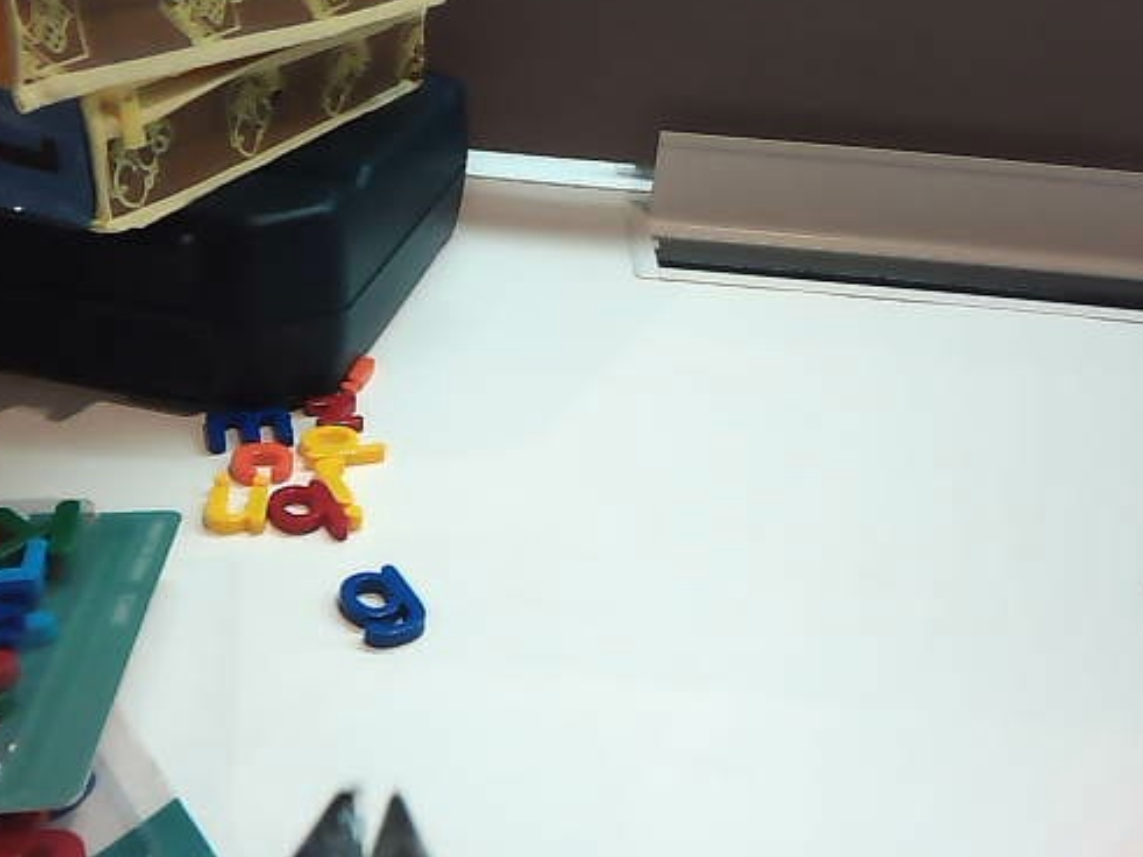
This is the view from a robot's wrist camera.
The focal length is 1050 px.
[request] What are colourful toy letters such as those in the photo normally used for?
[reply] They are normally used to help children learn the alphabet and spelling.
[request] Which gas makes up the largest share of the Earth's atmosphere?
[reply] Nitrogen gas
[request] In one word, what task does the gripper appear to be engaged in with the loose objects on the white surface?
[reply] Sorting
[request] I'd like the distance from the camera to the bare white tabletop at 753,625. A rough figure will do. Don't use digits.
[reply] Thirty-five centimetres.
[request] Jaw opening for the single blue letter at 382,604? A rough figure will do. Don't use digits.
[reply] Two centimetres.
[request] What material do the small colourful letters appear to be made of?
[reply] They appear to be made of plastic.
